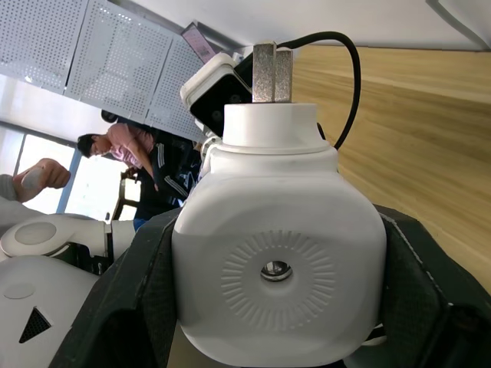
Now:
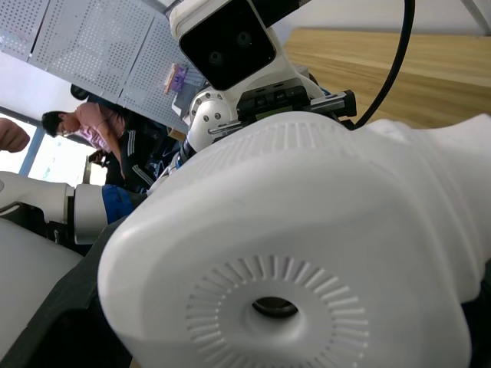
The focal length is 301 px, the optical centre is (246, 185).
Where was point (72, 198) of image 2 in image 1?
[110, 234]
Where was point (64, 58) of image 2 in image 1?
[94, 87]
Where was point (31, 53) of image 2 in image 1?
[65, 86]
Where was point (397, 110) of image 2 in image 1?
[401, 127]
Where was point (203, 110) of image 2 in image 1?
[214, 154]
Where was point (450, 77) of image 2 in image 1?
[451, 93]
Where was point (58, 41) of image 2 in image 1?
[88, 72]
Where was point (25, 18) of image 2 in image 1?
[59, 55]
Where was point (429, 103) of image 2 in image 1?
[431, 119]
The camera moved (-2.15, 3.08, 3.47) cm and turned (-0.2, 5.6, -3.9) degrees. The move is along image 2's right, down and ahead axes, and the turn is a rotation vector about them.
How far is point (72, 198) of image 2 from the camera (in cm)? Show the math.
In image 1: (110, 234)
Lens distortion: small
Corrected for the turn = (110, 234) rotated by (0.2, -5.6, 3.9) degrees = (70, 225)
Parallax in y = 225 − 198 = 27 px
Pixels from centre = 225 − 185 = 40 px
Depth = (focal length × move down − pixels from centre × move ahead) ÷ parallax = (301 × 3.08 − 40 × 3.47) ÷ 27 = (927.08 − 138.8) ÷ 27 = 788.28 ÷ 27 = 29.2 cm
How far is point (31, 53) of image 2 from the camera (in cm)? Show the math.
In image 1: (65, 86)
Lens distortion: too large to triangulate
Depth ≈ 119.8 cm
